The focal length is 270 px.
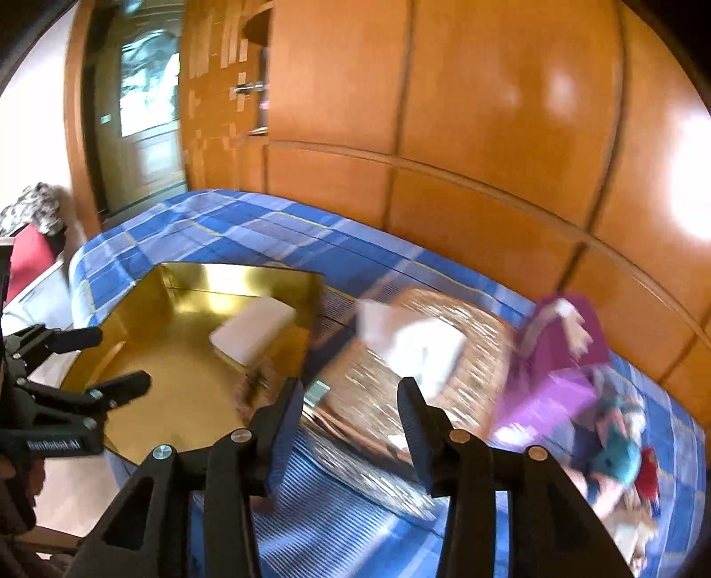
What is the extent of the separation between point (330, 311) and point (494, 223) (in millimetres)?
328

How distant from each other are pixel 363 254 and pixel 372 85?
0.344 meters

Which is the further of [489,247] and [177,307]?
[489,247]

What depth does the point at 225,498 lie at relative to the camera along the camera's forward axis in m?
0.048

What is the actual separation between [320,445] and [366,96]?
567 millimetres

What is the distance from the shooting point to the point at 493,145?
34.5cm

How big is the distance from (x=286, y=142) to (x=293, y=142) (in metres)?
0.024

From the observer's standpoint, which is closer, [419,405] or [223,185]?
[419,405]

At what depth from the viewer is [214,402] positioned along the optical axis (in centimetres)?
24.9

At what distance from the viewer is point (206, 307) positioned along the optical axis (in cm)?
35.4

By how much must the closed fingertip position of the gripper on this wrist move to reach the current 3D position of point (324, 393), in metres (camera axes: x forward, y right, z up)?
(0.038, -0.017, -0.016)

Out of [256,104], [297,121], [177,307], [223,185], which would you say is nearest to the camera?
[177,307]

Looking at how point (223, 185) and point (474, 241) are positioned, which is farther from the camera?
point (223, 185)

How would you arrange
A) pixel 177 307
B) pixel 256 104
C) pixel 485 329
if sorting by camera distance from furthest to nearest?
pixel 256 104
pixel 177 307
pixel 485 329

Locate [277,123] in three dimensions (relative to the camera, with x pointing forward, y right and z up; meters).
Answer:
(0.563, -0.184, 0.476)

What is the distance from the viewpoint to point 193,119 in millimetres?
1227

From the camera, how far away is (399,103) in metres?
0.391

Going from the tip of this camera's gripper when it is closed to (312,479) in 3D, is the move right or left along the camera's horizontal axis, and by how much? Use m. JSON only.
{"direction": "left", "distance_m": 0.033}

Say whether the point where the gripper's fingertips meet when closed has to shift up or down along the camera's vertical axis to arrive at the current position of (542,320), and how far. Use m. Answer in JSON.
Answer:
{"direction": "up", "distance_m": 0.027}

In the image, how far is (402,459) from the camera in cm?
13.2

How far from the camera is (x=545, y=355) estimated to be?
0.178m

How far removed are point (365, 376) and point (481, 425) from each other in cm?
8.1

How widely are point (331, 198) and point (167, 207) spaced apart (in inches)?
20.51

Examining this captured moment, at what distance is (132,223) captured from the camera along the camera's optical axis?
0.590m

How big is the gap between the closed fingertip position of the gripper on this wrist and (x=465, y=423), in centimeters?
7.6

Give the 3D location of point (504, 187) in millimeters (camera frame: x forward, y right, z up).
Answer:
(374, 262, 208)

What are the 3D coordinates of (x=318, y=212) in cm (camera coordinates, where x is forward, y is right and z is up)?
(60.3, -7.1, 22.7)
